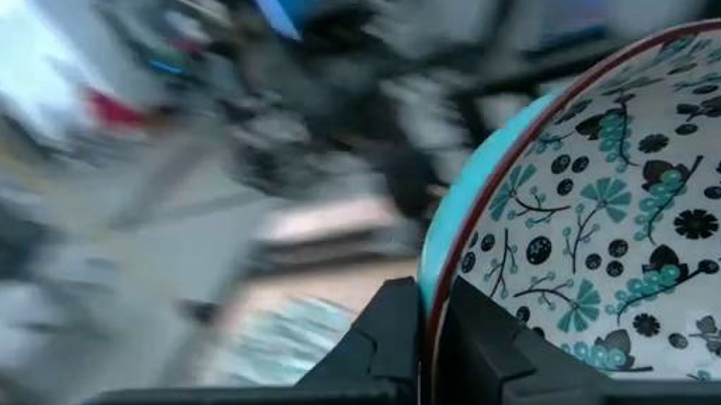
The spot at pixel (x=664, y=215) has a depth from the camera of 15.5 cm.
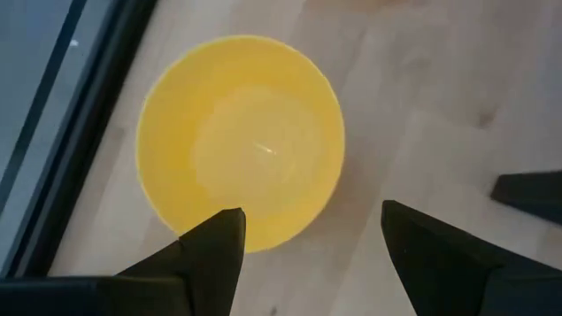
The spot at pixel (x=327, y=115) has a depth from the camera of 16.3 cm.
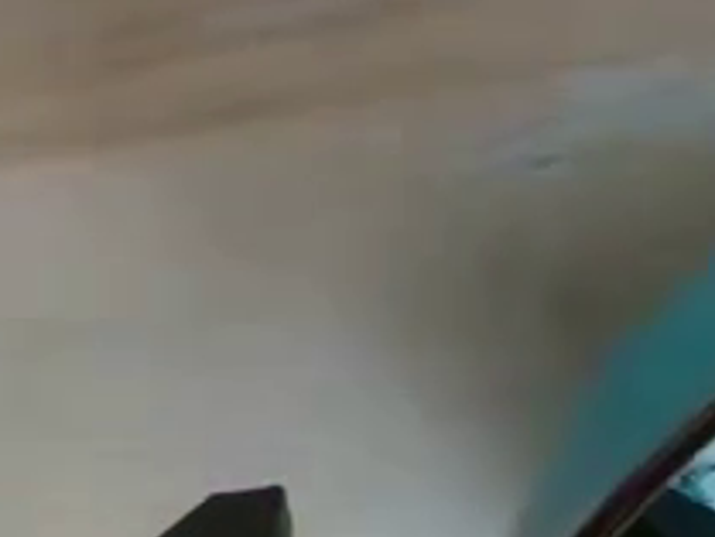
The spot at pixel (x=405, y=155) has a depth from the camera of 13.5 cm.
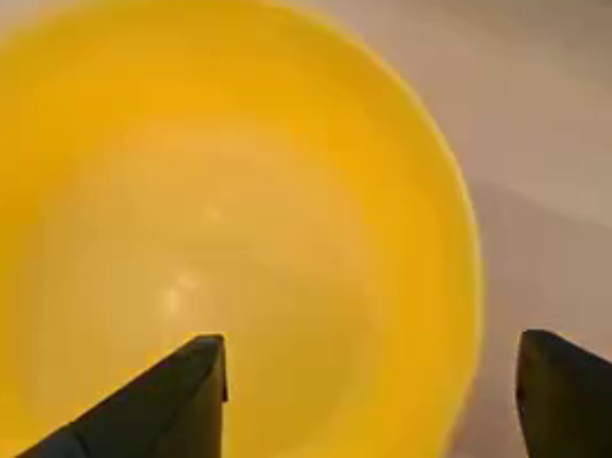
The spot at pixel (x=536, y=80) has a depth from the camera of 18.0 cm.
